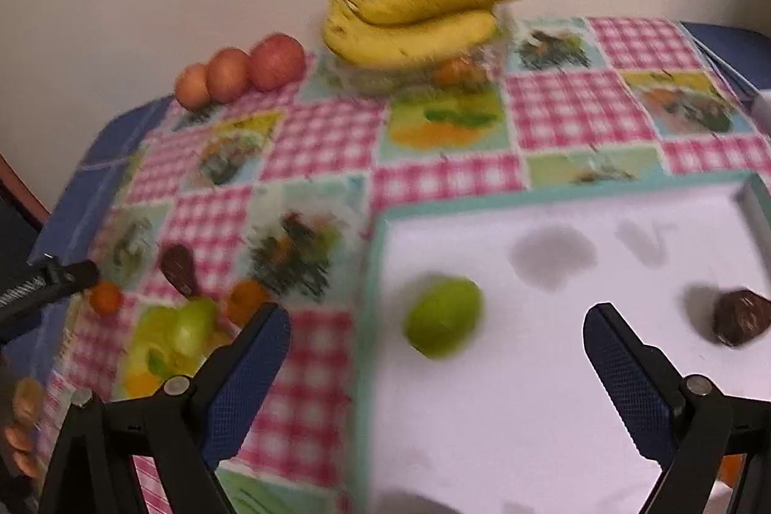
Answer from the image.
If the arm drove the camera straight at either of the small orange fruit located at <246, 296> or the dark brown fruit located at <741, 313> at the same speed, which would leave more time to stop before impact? the small orange fruit
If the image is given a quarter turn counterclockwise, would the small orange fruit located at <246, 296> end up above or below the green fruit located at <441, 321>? below
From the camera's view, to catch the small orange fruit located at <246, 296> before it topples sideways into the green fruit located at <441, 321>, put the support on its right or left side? right
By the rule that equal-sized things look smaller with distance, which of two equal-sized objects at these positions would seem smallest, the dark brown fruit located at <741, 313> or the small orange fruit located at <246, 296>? the small orange fruit
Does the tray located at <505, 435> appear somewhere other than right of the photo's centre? no
